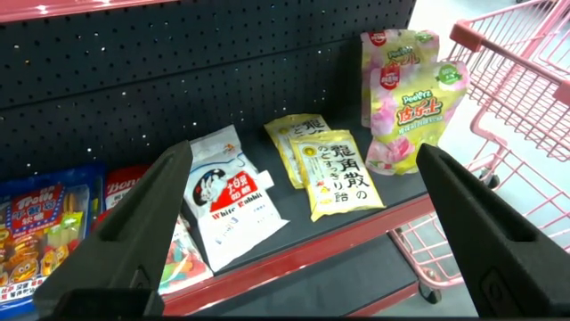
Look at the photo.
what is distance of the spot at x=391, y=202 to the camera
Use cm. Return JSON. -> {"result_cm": 52.1}
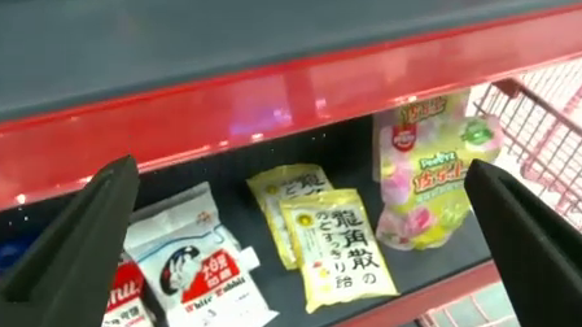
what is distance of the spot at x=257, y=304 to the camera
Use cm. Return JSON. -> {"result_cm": 54.7}
